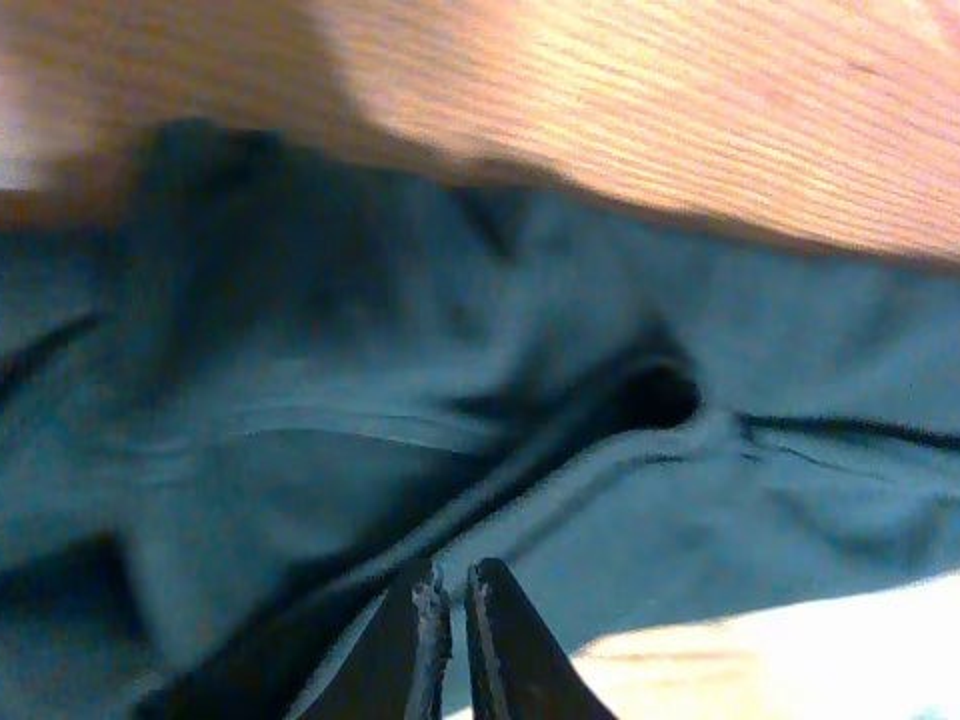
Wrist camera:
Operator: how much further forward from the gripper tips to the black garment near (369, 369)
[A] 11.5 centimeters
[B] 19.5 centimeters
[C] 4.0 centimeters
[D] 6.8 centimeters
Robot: [D] 6.8 centimeters
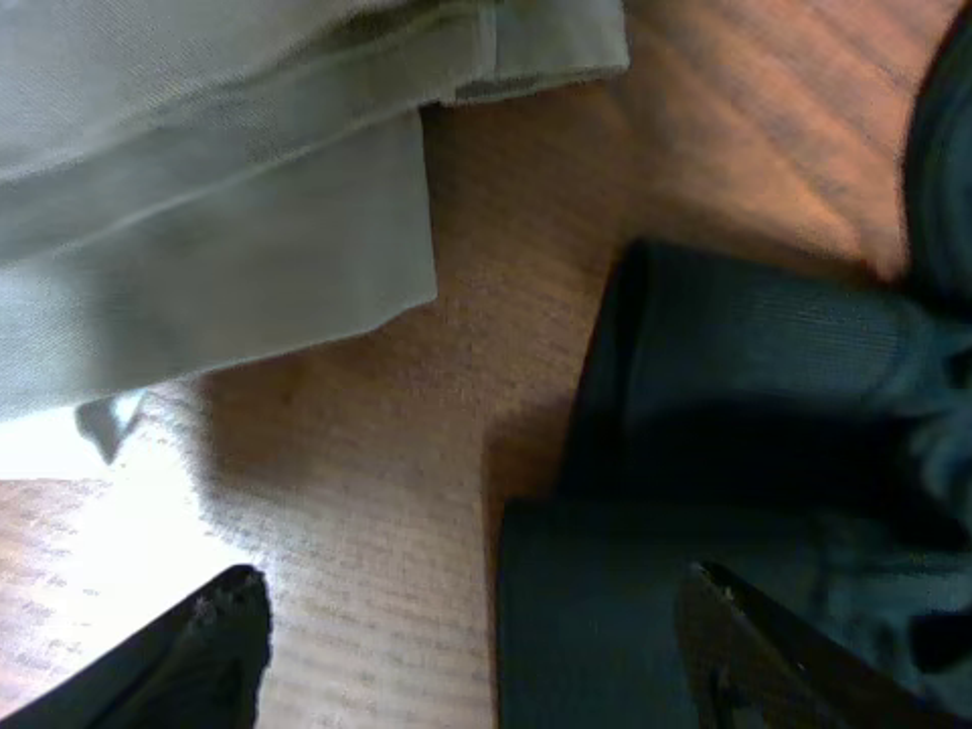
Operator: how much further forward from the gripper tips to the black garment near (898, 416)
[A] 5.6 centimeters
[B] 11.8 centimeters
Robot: [A] 5.6 centimeters
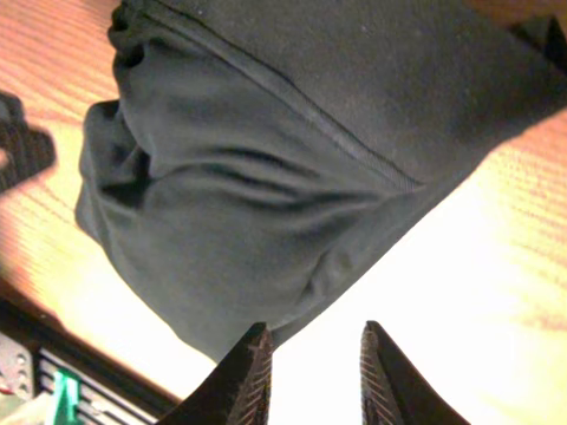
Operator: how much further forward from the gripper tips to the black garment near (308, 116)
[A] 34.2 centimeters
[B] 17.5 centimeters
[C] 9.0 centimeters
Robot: [C] 9.0 centimeters
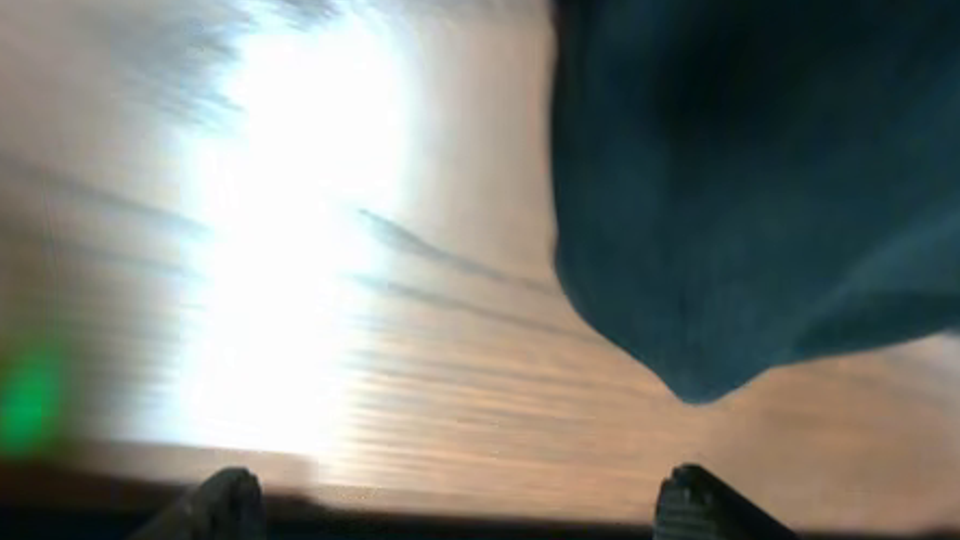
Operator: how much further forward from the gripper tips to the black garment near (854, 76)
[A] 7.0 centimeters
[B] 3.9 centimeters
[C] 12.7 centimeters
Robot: [A] 7.0 centimeters
